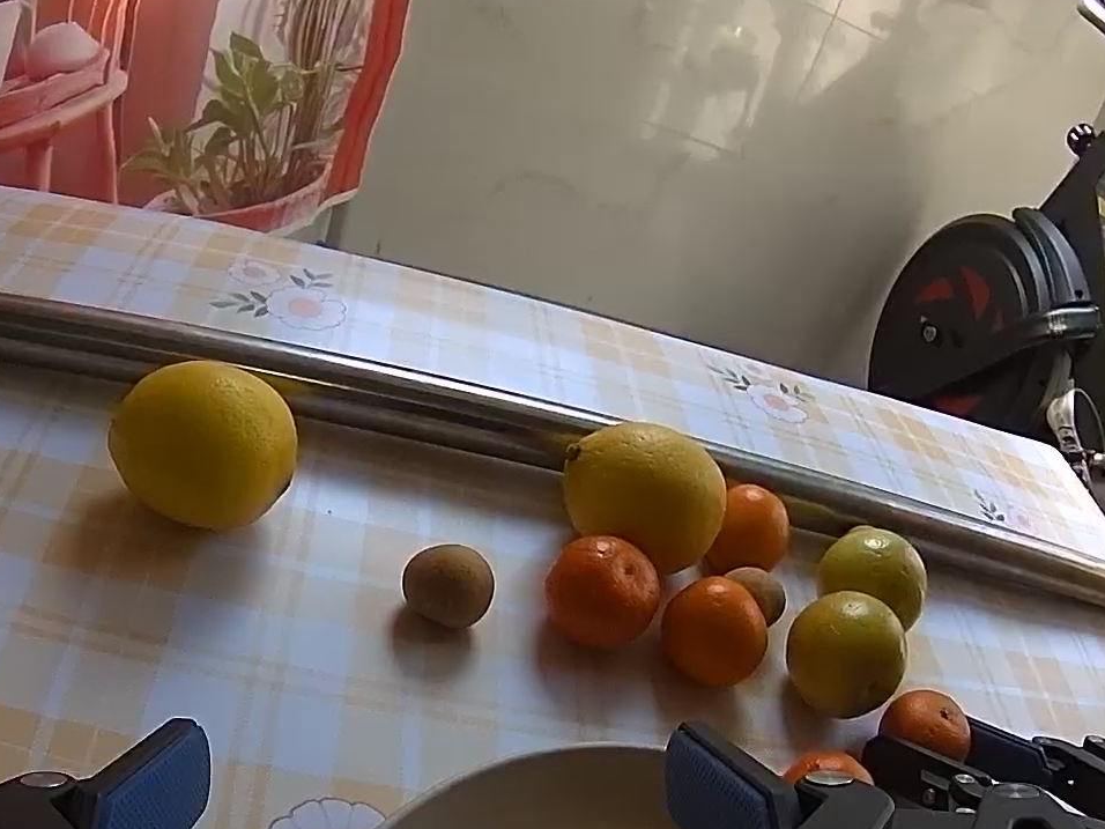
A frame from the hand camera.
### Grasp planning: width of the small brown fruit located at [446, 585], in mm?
about 29 millimeters

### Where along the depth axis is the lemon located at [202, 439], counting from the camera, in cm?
about 25.5 centimeters

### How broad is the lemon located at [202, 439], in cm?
about 6.0 centimeters

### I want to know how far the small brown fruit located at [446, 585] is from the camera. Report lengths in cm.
about 27.2 centimeters

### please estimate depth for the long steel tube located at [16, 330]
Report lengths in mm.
about 306 millimeters

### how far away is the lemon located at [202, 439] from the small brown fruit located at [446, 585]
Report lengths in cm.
about 8.8 centimeters

